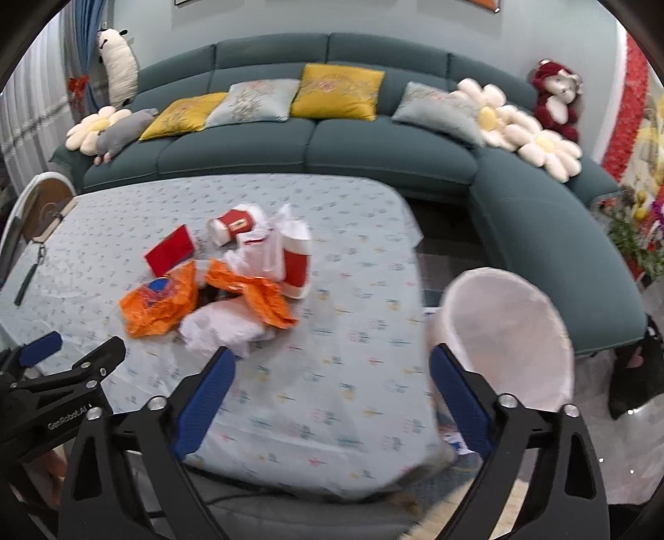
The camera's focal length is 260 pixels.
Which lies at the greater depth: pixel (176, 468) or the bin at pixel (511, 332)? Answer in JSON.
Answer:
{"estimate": "bin at pixel (511, 332)"}
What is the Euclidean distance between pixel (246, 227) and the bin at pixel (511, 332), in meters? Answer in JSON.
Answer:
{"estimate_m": 0.509}
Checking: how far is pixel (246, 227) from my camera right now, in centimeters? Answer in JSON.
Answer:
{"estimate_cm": 39.7}
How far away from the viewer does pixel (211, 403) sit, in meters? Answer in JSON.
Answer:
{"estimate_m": 0.087}
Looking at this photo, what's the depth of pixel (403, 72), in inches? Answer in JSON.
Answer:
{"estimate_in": 42.1}
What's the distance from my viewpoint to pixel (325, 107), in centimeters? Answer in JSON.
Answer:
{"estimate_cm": 98.9}
